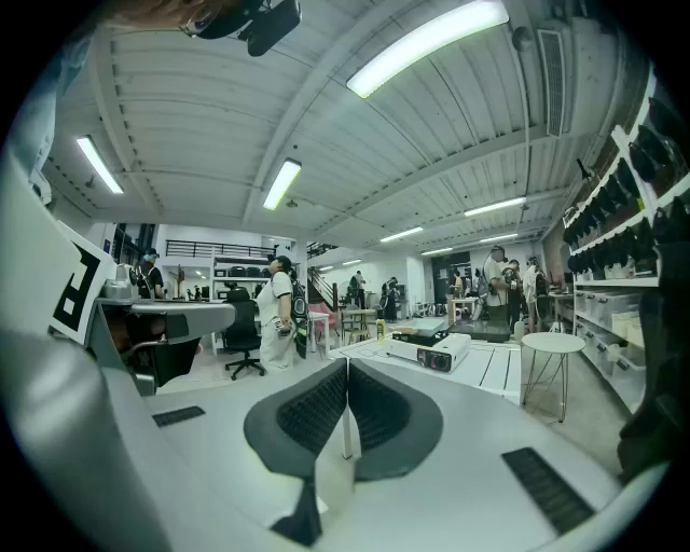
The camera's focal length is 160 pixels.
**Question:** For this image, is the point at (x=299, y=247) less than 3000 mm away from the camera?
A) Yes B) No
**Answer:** B

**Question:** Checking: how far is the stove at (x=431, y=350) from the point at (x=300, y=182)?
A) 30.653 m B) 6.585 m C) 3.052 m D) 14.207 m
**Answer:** C

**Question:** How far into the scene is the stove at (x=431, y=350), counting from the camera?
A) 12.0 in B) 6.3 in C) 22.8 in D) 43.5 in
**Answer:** C

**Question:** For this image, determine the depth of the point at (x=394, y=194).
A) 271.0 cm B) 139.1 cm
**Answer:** A

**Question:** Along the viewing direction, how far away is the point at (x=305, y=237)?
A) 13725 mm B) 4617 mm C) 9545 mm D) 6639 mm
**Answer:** B

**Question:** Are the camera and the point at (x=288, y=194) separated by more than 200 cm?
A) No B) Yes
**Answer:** B

